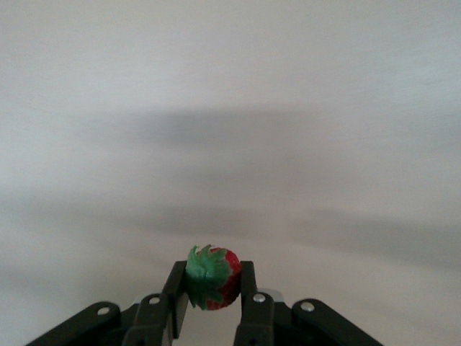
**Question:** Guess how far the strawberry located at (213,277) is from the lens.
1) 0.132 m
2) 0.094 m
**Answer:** 1) 0.132 m

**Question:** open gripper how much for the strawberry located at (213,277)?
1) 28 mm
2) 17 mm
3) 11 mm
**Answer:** 1) 28 mm

